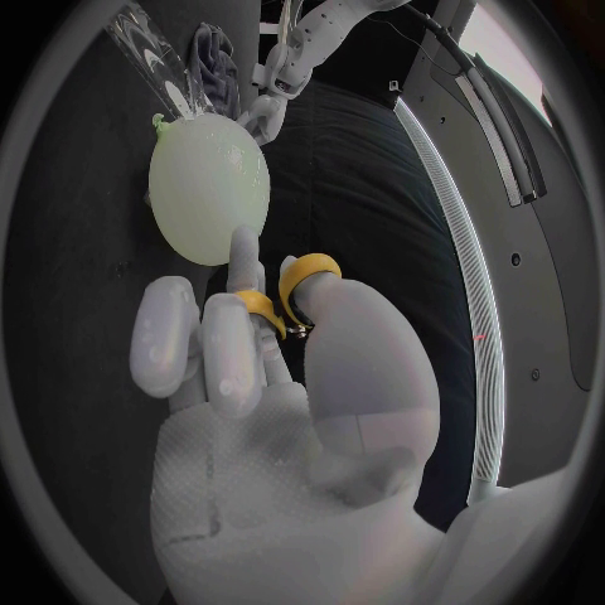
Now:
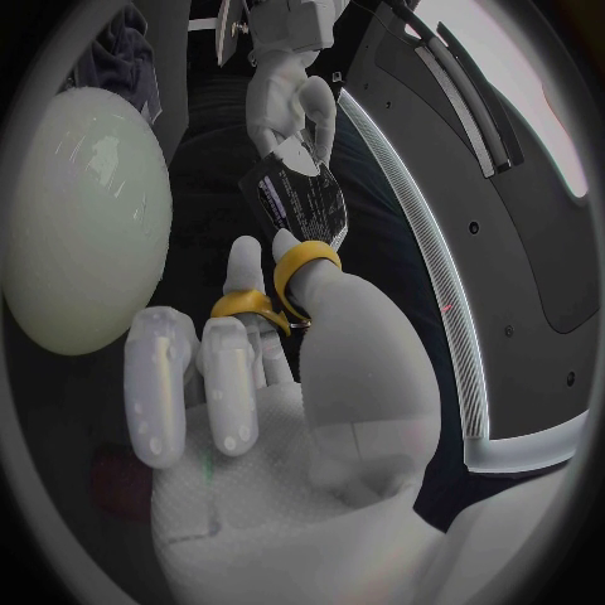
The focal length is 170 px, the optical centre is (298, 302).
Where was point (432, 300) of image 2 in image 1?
[466, 325]
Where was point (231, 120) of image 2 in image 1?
[291, 120]
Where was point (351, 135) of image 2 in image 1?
[405, 146]
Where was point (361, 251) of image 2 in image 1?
[399, 261]
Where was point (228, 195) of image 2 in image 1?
[286, 190]
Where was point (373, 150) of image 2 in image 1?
[425, 164]
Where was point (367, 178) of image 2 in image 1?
[416, 191]
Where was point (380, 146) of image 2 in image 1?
[432, 161]
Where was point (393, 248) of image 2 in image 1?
[434, 265]
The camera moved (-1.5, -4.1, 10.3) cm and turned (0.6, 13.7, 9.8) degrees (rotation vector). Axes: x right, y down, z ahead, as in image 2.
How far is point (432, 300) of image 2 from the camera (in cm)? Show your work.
Match in image 1: (466, 325)
Lens distortion: too large to triangulate
Estimated depth ≈ 108.2 cm
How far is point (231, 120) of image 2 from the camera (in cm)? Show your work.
Match in image 1: (291, 120)
Lens distortion: too large to triangulate
Estimated depth ≈ 98.3 cm
